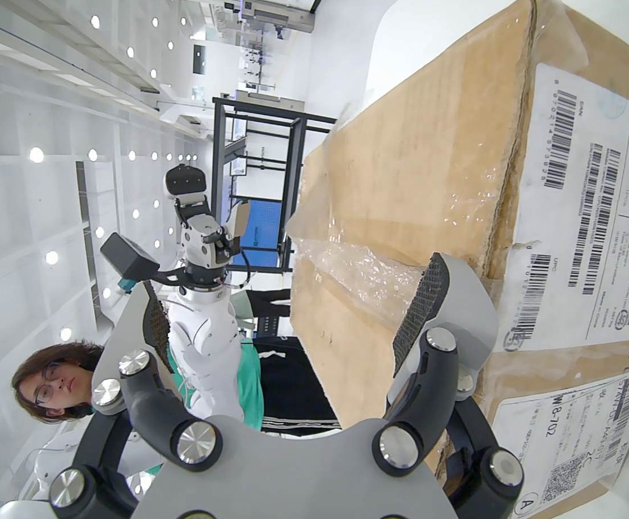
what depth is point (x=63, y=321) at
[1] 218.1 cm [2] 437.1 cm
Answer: 2
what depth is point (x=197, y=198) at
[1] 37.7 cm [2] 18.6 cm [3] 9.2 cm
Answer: 1
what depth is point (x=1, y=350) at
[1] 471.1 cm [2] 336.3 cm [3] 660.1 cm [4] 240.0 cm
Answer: 2
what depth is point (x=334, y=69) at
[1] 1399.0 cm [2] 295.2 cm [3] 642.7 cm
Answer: 2
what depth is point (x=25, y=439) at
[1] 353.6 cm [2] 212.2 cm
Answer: 1
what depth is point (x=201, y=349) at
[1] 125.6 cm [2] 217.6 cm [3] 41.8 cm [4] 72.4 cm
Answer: 3
